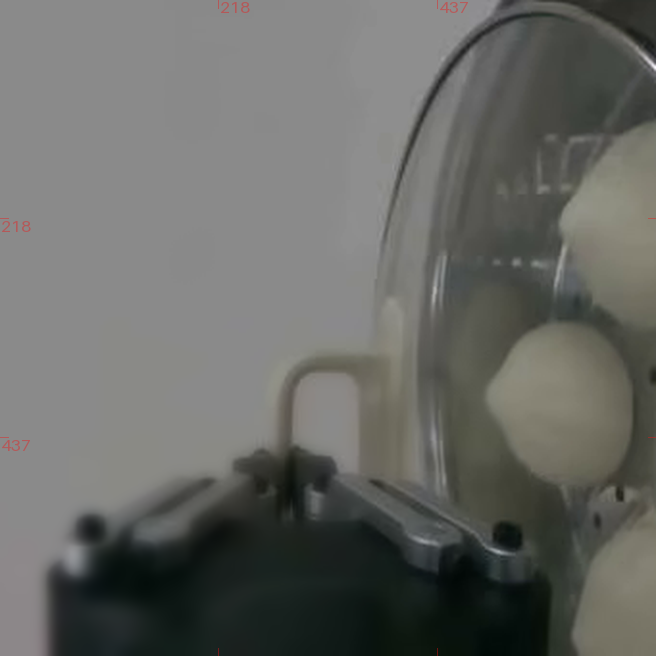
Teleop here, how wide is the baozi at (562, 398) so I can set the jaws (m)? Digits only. 0.066
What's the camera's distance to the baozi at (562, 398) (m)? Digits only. 0.269
